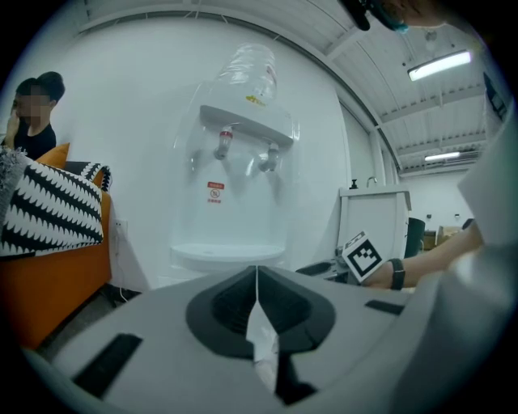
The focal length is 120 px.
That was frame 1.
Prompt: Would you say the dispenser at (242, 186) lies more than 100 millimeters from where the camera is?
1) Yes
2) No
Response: 1

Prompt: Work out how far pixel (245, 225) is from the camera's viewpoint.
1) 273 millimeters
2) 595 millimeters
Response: 1

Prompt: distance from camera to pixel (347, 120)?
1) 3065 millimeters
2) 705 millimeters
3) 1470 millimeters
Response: 3

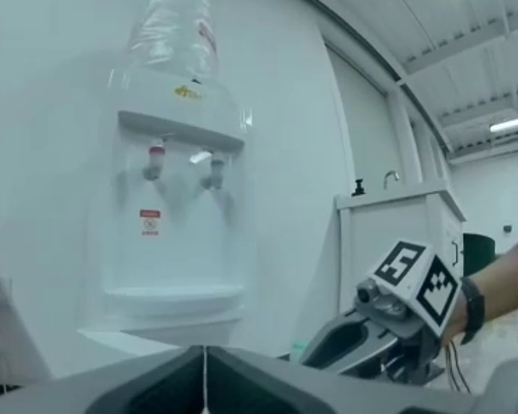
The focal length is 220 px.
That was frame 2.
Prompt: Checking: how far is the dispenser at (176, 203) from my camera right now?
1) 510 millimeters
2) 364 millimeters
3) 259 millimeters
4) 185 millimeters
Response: 2

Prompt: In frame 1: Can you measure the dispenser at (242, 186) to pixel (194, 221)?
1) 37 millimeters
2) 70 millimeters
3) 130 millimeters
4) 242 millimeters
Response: 3

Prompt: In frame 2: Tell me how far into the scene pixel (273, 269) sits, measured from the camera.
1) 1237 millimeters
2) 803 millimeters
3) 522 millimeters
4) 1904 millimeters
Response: 2

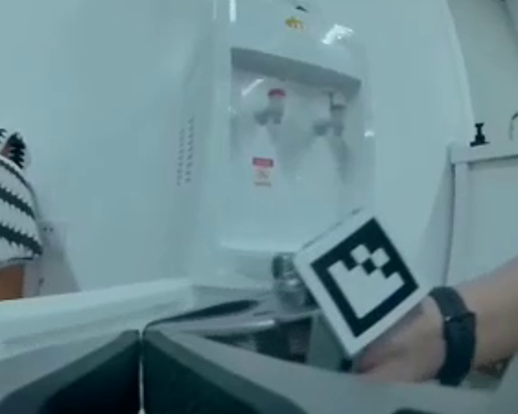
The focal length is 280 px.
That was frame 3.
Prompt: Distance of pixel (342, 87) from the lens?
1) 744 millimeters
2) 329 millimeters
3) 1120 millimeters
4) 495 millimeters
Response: 4

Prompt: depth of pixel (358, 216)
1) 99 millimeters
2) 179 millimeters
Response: 2

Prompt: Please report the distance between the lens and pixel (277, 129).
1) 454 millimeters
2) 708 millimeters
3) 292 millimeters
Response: 1

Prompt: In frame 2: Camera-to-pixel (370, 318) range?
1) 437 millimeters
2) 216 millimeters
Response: 2

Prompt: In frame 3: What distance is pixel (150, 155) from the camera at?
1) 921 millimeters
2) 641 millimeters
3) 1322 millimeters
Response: 2

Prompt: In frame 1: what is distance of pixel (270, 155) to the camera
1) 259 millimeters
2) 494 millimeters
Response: 1

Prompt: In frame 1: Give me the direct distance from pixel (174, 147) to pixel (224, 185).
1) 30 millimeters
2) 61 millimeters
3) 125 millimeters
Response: 3

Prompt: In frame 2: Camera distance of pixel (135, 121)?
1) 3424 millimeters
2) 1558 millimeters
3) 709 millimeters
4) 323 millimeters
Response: 4

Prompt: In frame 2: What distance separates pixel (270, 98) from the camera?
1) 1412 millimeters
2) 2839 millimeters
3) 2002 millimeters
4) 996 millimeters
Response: 4

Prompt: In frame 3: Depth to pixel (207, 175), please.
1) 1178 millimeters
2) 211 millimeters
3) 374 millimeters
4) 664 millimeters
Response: 3

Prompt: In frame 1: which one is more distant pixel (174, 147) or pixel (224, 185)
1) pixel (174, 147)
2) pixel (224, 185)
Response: 2

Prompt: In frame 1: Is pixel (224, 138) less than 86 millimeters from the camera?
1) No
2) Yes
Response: 1

